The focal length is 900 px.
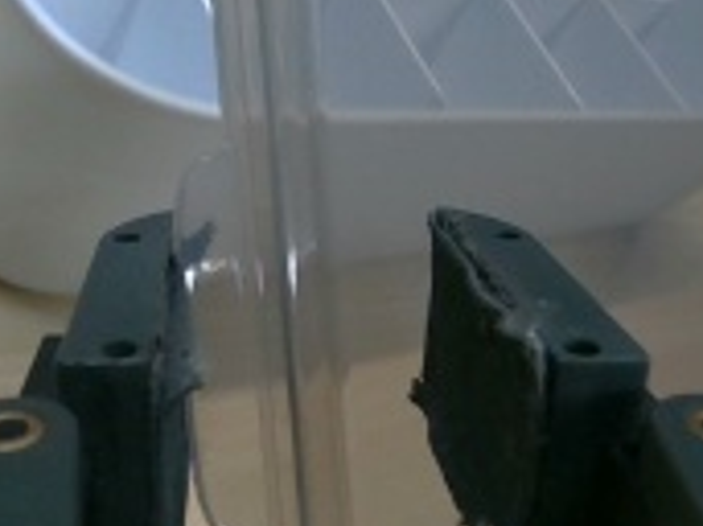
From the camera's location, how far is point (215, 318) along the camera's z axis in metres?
0.092

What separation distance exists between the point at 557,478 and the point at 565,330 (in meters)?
0.013

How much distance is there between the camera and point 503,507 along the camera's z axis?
8.6 centimetres

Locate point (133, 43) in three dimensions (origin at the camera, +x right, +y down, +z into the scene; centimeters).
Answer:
(-5.8, -5.8, 22.9)

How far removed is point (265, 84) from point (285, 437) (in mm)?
44

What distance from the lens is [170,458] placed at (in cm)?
8.0

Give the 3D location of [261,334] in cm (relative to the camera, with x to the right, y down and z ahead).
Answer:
(-1.0, 0.7, 9.2)

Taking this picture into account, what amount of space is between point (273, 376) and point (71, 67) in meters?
0.080

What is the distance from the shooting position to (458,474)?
9.6cm

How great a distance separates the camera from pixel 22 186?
0.173 meters

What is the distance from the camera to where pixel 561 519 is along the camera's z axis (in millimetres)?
81

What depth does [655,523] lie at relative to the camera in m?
0.072

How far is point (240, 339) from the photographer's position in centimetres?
9.1

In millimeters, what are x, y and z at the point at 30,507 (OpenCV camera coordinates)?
(-22, 17, 60)

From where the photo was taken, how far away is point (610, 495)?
8.0 cm
